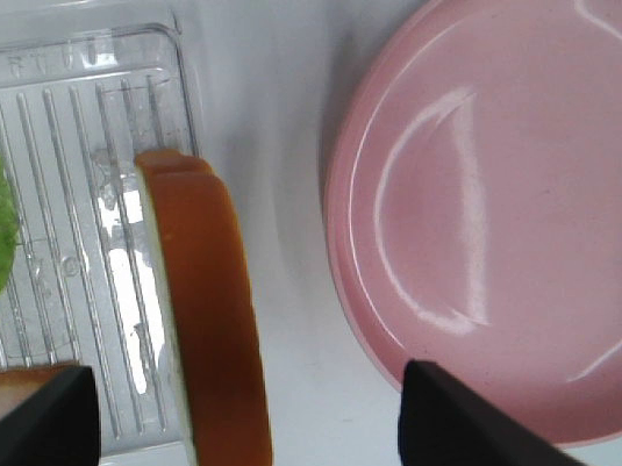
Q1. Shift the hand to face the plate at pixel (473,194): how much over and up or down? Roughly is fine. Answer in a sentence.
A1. That's 105mm to the right and 4mm up.

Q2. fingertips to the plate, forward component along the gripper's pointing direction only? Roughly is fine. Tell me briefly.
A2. 153mm ahead.

